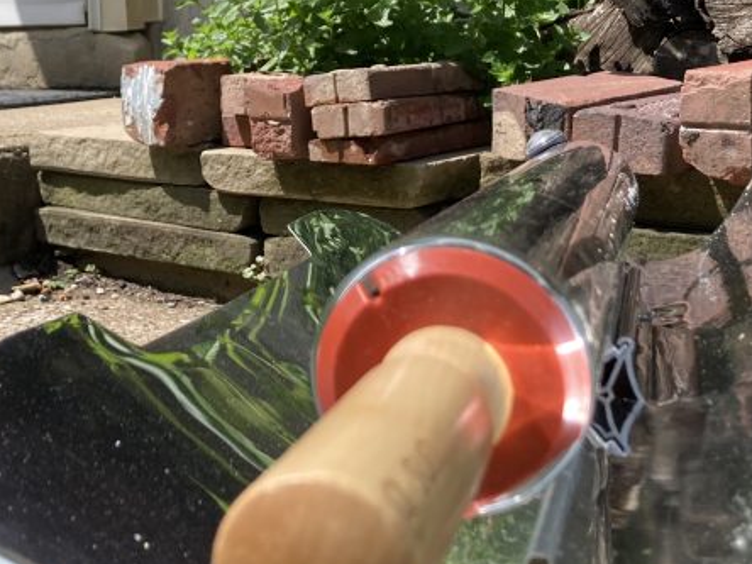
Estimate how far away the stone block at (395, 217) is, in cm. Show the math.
Edge pixels: (258, 210), (441, 210)
Real size ~ 35.7 cm
Size in the image = 441 - 258 = 183 px
Focal length ~ 1320 px
Depth = focal length * real size / size in the image = 1320 * 35.7 / 183 = 257.5 cm
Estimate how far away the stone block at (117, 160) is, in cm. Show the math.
Edge pixels: (29, 145), (201, 165)
Real size ~ 37.8 cm
Size in the image = sqrt((201 - 29)**2 + (165 - 145)**2) = 173 px
Depth = focal length * real size / size in the image = 1320 * 37.8 / 173 = 288.4 cm
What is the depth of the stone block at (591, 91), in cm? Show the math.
Edge pixels: (490, 153), (678, 82)
Real size ~ 31.5 cm
Size in the image = sqrt((678 - 490)**2 + (153 - 82)**2) = 201 px
Depth = focal length * real size / size in the image = 1320 * 31.5 / 201 = 206.9 cm
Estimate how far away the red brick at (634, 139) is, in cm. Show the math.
Edge pixels: (572, 132), (678, 132)
Real size ~ 15.5 cm
Size in the image = 678 - 572 = 106 px
Depth = focal length * real size / size in the image = 1320 * 15.5 / 106 = 193.0 cm
